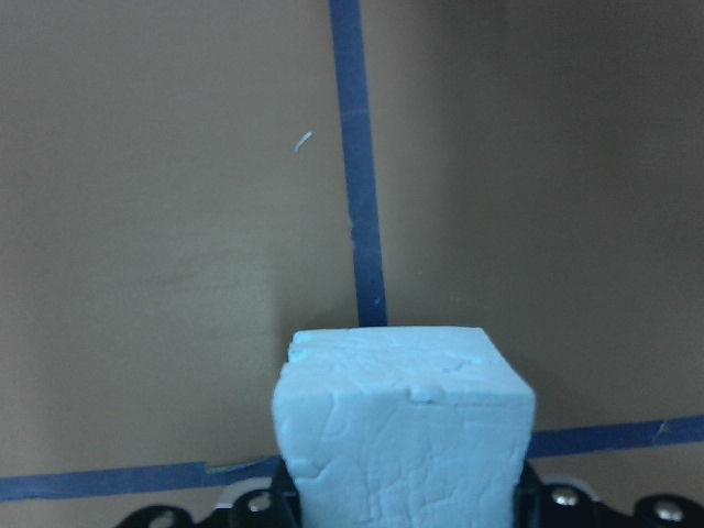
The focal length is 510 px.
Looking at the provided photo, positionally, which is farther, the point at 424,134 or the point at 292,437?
the point at 424,134

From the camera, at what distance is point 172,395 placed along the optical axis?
18.1 cm

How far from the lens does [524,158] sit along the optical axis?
0.565 feet

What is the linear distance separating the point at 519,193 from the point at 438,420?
0.09 m

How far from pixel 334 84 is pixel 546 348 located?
4.58 inches

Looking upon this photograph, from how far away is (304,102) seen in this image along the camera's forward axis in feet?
0.56

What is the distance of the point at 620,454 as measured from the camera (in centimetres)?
18.5

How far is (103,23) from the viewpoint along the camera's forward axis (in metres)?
0.17

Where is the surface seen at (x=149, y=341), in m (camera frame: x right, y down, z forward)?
(-0.072, 0.026, 0.179)

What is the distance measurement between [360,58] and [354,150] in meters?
0.03

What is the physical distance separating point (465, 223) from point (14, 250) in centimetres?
15.5

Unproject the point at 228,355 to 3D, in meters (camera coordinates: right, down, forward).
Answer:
(-0.045, 0.032, 0.180)

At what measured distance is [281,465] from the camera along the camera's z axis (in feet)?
0.41

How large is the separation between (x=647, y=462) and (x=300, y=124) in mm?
173

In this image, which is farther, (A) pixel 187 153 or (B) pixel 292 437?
(A) pixel 187 153

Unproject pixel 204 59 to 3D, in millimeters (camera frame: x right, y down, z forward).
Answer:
(-50, -68, 167)

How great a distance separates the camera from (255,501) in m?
0.11

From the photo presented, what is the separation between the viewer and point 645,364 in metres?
0.18

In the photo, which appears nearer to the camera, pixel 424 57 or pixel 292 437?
pixel 292 437

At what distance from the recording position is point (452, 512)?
123 mm

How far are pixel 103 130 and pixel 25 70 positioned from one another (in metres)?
0.03
